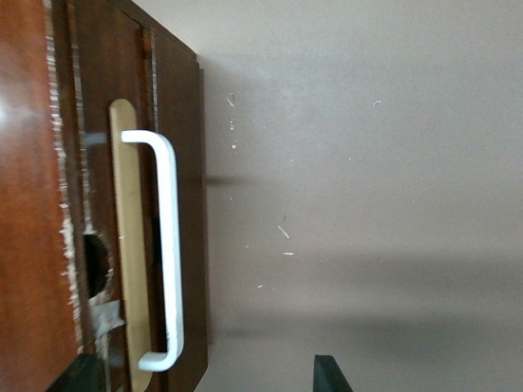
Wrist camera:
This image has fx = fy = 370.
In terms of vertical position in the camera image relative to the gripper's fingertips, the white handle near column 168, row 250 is further up.
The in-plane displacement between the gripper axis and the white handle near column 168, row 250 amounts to 2.9 cm to the left and 4.0 cm up.
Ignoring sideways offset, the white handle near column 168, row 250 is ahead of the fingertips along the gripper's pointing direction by 7.6 cm.
